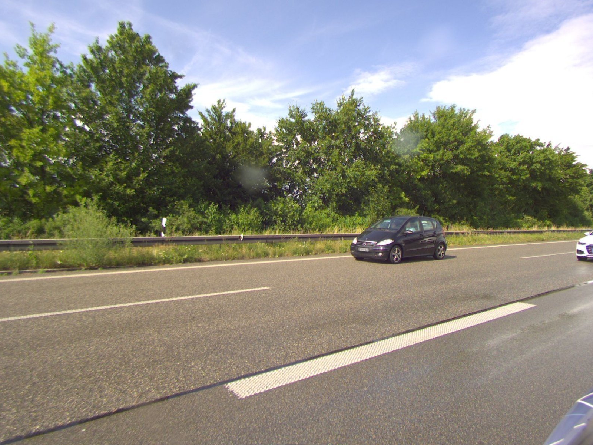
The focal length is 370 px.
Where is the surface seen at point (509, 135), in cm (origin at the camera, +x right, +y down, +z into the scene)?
(1974, -771, 3415)

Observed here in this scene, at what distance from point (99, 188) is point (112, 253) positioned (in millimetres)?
4020

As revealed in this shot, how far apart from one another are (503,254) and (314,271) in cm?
958

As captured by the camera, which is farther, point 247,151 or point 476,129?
point 476,129

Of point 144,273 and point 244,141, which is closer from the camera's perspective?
point 144,273

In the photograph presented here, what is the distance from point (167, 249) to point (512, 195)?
32148 mm

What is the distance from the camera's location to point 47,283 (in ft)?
25.3

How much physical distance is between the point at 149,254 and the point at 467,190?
26.2m

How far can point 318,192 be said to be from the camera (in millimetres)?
23663

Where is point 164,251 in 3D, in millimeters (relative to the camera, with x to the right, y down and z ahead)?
(-4242, 899, 11807)

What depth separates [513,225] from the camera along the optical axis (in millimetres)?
32686

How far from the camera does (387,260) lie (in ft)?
41.0

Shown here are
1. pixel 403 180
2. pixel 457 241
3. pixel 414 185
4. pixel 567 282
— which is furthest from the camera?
pixel 414 185

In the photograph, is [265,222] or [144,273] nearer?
[144,273]

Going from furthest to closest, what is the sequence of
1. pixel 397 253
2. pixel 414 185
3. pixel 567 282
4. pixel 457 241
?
pixel 414 185
pixel 457 241
pixel 397 253
pixel 567 282

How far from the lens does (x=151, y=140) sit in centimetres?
1719

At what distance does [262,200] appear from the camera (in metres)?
23.1

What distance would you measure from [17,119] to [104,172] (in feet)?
16.5

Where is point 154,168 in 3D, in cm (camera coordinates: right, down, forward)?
(-627, -228, 1617)

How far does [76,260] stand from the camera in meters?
10.1

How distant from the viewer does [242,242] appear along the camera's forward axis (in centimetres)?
1375

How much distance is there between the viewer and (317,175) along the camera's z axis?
25551mm

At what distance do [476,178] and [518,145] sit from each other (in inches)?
309
